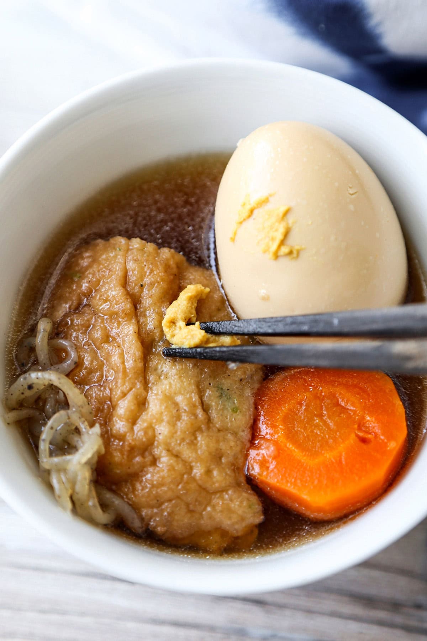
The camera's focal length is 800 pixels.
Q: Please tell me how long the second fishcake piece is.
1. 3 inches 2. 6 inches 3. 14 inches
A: 1.
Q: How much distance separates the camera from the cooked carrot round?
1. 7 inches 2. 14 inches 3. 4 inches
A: 1.
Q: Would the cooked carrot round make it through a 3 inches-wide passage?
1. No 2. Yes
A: 2.
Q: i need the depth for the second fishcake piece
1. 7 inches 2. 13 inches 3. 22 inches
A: 1.
